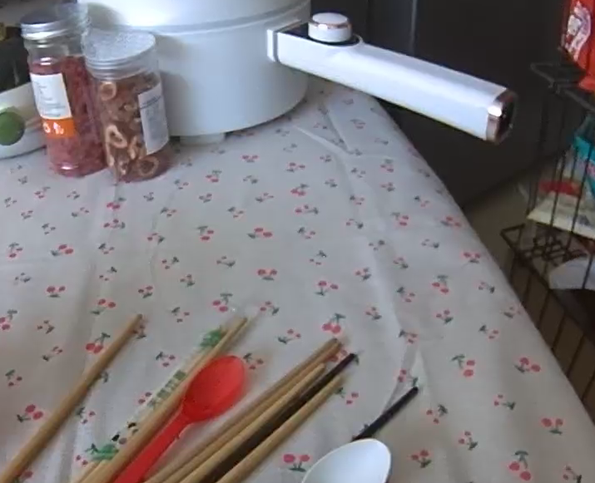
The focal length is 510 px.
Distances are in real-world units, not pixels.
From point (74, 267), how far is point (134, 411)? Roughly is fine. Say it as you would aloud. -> fourteen centimetres
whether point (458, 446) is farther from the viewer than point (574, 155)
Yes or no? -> no
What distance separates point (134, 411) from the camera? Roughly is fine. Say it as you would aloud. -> thirty-three centimetres
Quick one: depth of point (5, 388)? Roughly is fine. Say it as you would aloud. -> thirty-four centimetres
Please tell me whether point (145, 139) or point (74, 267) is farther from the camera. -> point (145, 139)
